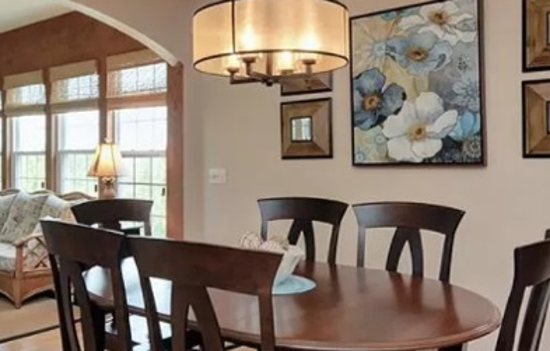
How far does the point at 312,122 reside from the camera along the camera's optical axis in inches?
158

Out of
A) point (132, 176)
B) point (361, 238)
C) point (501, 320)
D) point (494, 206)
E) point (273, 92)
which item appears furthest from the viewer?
point (132, 176)

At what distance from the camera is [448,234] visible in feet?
8.53

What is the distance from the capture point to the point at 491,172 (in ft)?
10.8

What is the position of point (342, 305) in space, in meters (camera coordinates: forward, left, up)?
(2.01, -0.23, -0.45)

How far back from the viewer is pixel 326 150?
394 cm

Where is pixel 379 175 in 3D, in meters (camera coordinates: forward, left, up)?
(3.70, -0.67, 0.00)

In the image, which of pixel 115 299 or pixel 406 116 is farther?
pixel 406 116

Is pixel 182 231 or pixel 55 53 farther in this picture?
pixel 55 53

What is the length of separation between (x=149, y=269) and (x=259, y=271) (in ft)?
1.25

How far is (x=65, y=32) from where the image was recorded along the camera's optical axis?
645cm

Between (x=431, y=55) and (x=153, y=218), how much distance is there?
10.8 ft

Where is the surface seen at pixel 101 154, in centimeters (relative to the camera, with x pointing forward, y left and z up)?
(515, 160, 20)

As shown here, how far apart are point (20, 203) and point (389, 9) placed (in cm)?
419

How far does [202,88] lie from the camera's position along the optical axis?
15.3 ft

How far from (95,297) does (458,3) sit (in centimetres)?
258

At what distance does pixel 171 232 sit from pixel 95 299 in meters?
2.74

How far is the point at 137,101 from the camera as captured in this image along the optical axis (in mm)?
5705

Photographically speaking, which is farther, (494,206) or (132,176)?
(132,176)

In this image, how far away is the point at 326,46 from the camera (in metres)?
2.16

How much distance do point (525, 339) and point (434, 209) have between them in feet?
3.13

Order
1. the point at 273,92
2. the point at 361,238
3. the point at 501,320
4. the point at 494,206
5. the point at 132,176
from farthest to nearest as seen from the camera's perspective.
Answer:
the point at 132,176
the point at 273,92
the point at 494,206
the point at 361,238
the point at 501,320

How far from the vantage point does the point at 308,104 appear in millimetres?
4021
